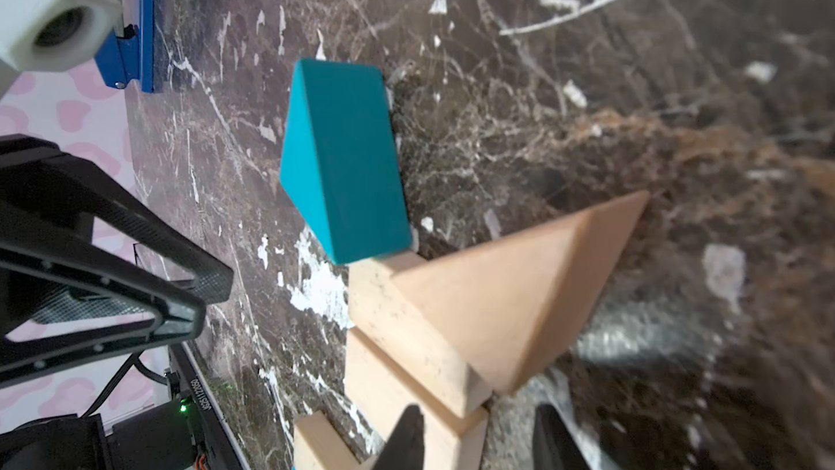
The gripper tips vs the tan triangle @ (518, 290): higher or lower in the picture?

Lower.

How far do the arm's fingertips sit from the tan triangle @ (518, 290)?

About 0.045 metres.

